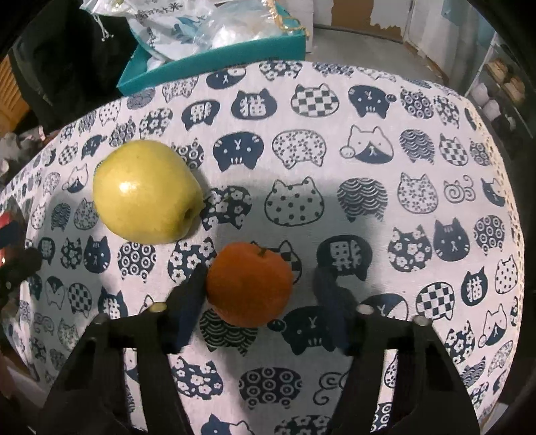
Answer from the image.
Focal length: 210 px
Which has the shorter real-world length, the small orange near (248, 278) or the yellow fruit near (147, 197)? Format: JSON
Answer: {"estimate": "small orange"}
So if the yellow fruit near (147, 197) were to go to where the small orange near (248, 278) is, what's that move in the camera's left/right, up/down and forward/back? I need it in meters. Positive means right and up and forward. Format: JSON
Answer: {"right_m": 0.056, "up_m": -0.039, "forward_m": -0.009}
